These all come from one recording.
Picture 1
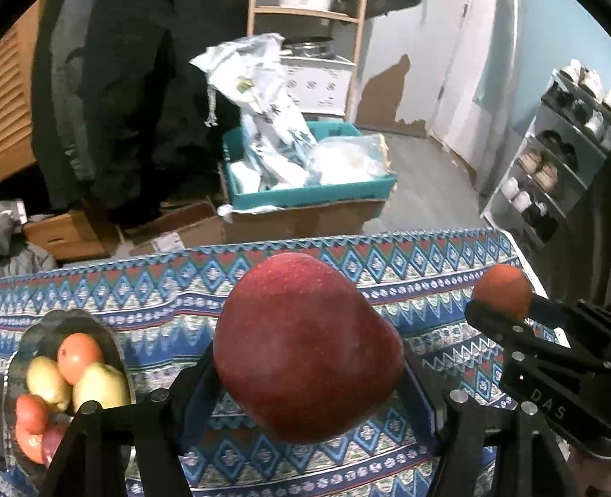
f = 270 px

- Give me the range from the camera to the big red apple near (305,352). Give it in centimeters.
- 7.2 cm
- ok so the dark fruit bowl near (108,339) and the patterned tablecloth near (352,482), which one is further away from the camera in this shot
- the dark fruit bowl
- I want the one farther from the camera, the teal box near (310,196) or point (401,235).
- the teal box near (310,196)
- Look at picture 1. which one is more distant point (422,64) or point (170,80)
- point (422,64)
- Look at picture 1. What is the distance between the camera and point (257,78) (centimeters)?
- 46.7 cm
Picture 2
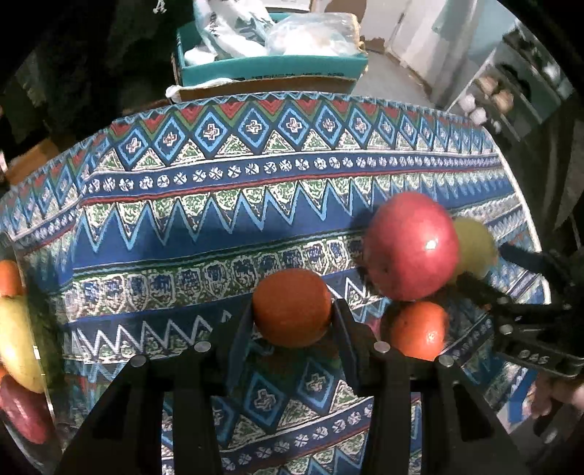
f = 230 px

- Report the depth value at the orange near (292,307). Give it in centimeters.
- 10.5 cm
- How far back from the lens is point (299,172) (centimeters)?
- 17.8 cm
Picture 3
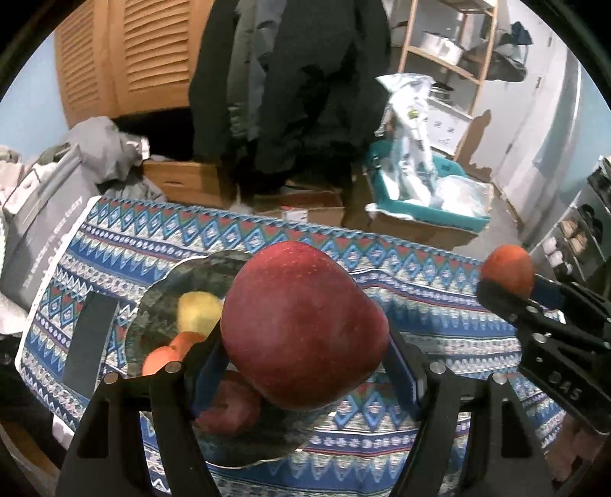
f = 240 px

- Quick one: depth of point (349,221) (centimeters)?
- 69.8 cm
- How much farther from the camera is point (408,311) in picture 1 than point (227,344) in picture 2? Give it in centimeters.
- 25.6 cm
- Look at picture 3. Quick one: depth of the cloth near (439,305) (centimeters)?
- 31.4 cm
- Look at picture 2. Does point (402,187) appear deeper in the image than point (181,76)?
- nope
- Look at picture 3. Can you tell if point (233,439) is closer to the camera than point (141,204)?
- yep
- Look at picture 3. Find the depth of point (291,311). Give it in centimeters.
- 7.6 cm
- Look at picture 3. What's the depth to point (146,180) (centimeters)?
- 70.0 cm
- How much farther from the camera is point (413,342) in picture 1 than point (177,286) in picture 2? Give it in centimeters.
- 17.6 cm
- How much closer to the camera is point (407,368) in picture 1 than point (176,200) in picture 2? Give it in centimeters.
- 5.8 cm
